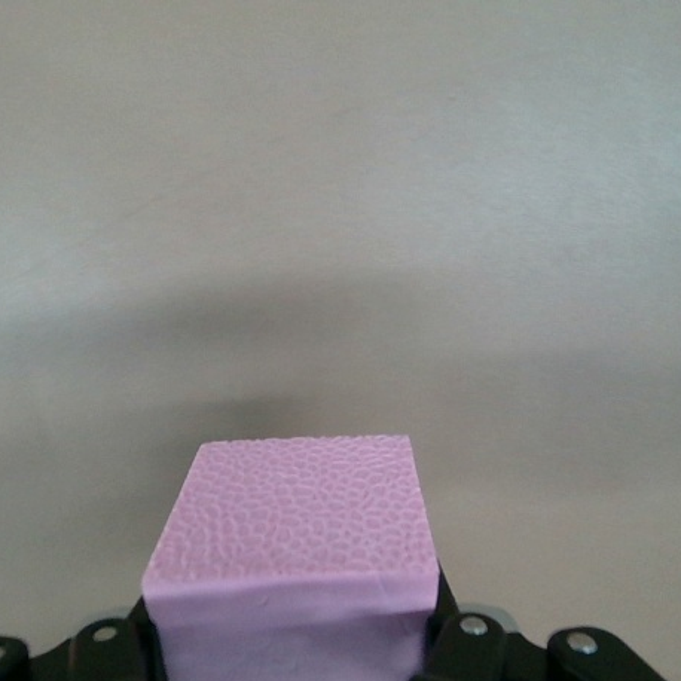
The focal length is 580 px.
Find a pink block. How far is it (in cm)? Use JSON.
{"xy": [290, 583], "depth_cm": 11.5}
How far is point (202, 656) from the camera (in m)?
0.120
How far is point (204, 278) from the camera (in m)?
0.293
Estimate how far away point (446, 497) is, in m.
0.306
